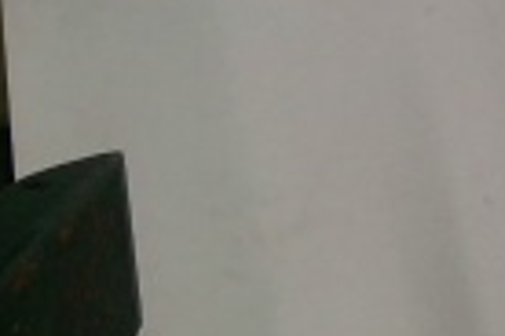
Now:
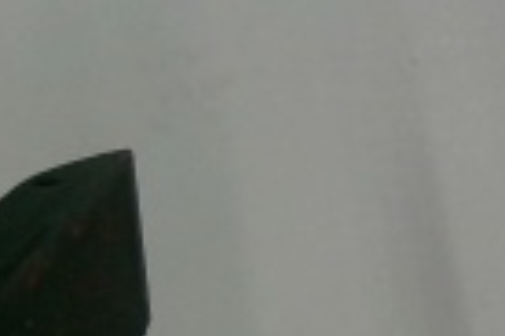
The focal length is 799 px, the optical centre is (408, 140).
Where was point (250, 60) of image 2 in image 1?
[321, 199]
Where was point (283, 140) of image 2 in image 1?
[355, 281]
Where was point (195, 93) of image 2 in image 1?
[266, 234]
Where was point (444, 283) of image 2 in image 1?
out of view
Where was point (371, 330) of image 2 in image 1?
out of view
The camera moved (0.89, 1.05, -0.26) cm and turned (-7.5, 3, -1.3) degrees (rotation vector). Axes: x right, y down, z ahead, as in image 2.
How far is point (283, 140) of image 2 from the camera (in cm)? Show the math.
Match in image 1: (355, 281)
Lens distortion: small
Corrected for the turn = (355, 281) rotated by (7.5, -3, 1.3) degrees = (312, 174)
Disparity in y = 174 - 140 = 34 px
Pixels from centre = 174 - 140 = 34 px
Depth = (focal length × move down - pixels from centre × move ahead) / disparity = (799 × 1.05 - 34 × (-0.26)) / 34 = (838.95 - (-8.84)) / 34 = 847.79 / 34 = 24.9 cm
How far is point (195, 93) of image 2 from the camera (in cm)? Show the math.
Match in image 1: (266, 234)
Lens distortion: small
Corrected for the turn = (266, 234) rotated by (7.5, -3, 1.3) degrees = (222, 126)
Disparity in y = 126 - 93 = 33 px
Pixels from centre = 126 - 140 = -14 px
Depth = (focal length × move down - pixels from centre × move ahead) / disparity = (799 × 1.05 - (-14) × (-0.26)) / 33 = (838.95 - 3.64) / 33 = 835.31 / 33 = 25.3 cm
